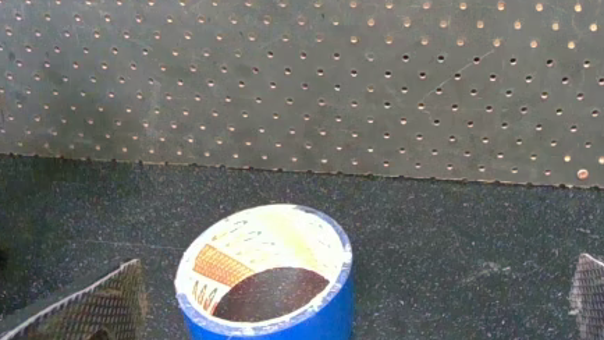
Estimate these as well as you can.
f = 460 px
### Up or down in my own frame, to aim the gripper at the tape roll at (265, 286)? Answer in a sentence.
You'd move down.

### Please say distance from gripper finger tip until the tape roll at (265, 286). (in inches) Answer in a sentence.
It measures 8.1 inches.

